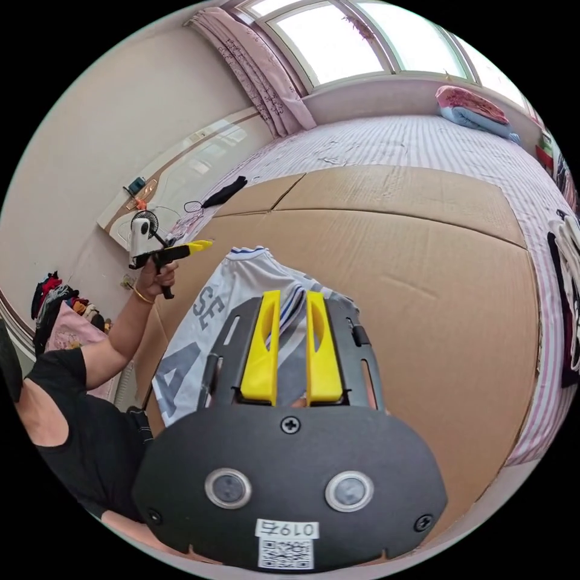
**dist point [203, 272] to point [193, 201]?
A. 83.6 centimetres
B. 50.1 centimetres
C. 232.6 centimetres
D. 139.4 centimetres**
D.

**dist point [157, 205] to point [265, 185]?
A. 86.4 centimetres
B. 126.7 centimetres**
B.

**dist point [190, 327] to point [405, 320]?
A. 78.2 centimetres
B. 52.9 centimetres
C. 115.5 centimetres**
B.

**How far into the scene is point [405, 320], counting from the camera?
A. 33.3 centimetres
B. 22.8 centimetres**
B.

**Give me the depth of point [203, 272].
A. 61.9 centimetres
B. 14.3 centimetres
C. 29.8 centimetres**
A.

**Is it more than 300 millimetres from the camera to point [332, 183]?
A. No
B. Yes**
B.

